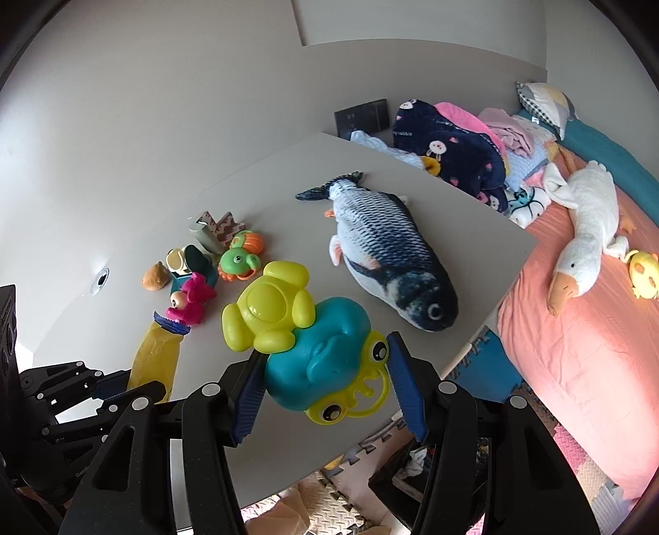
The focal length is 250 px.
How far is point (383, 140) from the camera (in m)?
0.62
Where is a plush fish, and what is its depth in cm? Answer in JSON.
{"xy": [387, 257], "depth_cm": 20.5}
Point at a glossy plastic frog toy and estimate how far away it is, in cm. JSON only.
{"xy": [316, 377], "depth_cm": 8.9}
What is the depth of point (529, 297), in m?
0.54
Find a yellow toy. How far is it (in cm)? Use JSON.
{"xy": [275, 305], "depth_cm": 9.4}
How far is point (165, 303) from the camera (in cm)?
28.2
